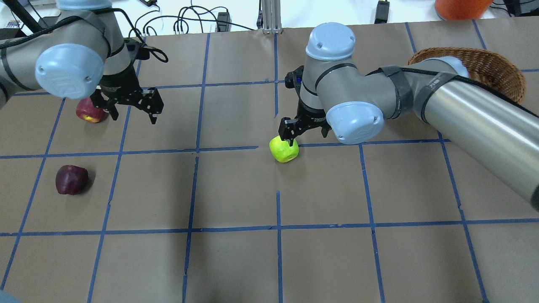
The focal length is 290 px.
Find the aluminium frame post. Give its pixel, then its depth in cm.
(271, 24), 103.5 cm
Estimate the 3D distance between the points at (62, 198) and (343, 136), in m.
0.84
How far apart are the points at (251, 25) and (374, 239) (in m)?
0.93
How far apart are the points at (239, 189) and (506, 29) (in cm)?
107.2
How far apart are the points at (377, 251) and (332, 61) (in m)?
0.52
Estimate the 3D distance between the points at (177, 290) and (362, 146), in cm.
63.5
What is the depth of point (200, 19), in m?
1.20
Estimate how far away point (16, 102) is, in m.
1.00
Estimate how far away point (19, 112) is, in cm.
99.0
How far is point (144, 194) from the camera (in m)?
0.84
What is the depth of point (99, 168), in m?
0.89
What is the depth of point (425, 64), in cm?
45.6
